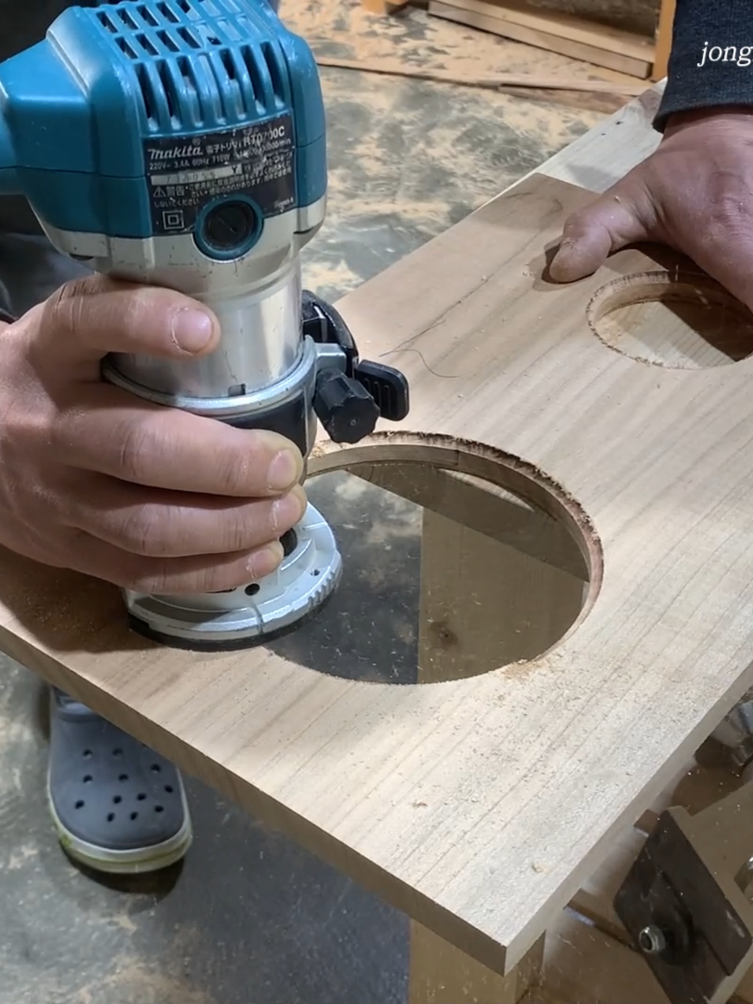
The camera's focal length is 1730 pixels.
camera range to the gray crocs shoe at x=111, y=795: 45 in.
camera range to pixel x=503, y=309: 33 in.
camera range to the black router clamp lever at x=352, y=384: 25 in.
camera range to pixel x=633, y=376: 32 in.
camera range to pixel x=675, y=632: 27 in.
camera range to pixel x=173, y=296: 23 in.
